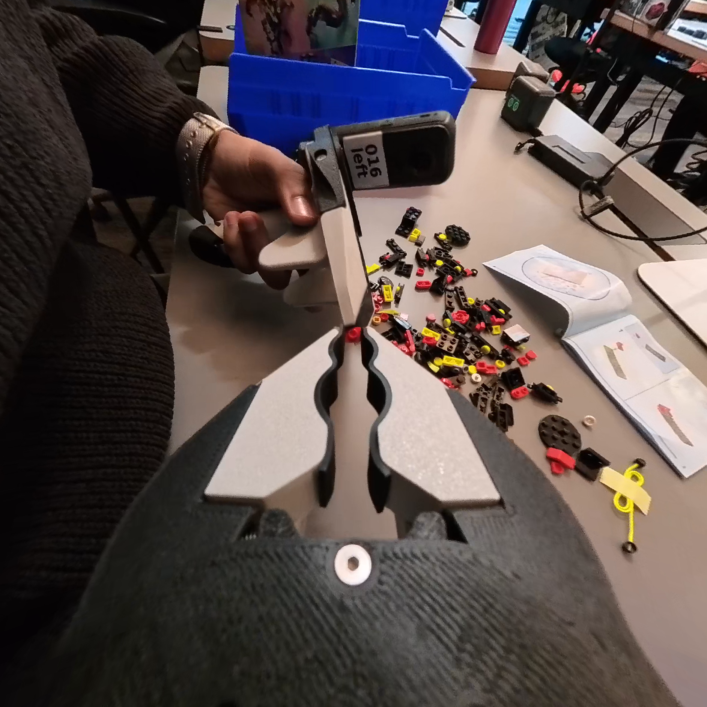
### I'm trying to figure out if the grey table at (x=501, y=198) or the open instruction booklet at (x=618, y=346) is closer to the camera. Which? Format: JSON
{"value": "open instruction booklet"}

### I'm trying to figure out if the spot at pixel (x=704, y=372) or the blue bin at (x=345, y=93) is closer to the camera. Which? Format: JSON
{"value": "spot at pixel (x=704, y=372)"}

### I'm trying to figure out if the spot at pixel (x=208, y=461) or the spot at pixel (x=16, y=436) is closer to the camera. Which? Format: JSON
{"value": "spot at pixel (x=208, y=461)"}

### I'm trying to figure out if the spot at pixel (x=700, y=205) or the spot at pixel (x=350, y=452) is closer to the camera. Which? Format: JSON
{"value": "spot at pixel (x=350, y=452)"}

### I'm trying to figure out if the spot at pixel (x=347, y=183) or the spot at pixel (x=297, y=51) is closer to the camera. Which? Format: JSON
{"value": "spot at pixel (x=347, y=183)"}

